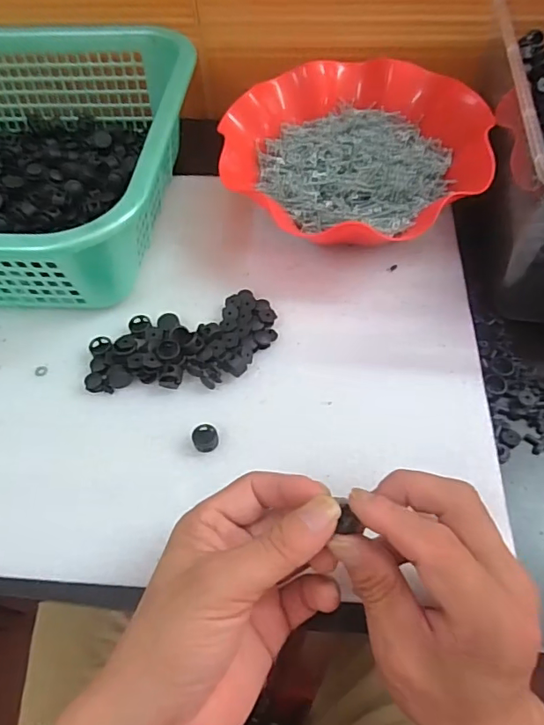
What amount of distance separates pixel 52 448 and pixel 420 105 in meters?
0.436

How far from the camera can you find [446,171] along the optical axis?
0.429 meters

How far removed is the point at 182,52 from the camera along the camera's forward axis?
0.445 metres

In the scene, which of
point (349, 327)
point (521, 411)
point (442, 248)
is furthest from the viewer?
point (442, 248)

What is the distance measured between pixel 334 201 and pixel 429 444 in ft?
0.728

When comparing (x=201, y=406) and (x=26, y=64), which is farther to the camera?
(x=26, y=64)

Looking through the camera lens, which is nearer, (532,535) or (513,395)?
(532,535)

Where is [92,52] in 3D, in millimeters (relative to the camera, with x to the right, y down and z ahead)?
(-173, -301, 490)

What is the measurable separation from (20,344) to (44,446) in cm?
9.5

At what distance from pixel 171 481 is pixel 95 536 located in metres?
0.057

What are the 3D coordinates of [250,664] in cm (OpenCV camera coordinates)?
(-1.0, 14.7, 24.5)

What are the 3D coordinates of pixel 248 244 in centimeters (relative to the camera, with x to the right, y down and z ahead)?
(-2.1, -10.6, 45.3)

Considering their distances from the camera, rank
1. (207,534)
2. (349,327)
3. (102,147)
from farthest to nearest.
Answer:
(102,147), (349,327), (207,534)

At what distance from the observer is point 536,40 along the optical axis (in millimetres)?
462

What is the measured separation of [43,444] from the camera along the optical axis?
1.167ft

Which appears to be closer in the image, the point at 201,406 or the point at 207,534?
the point at 207,534

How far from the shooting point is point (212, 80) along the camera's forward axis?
55.6cm

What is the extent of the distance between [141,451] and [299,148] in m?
0.308

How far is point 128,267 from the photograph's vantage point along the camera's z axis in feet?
1.301

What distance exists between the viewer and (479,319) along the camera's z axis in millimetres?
404

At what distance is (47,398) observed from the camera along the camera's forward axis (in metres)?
0.372

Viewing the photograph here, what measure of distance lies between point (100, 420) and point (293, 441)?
139mm

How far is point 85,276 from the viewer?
37.0 cm
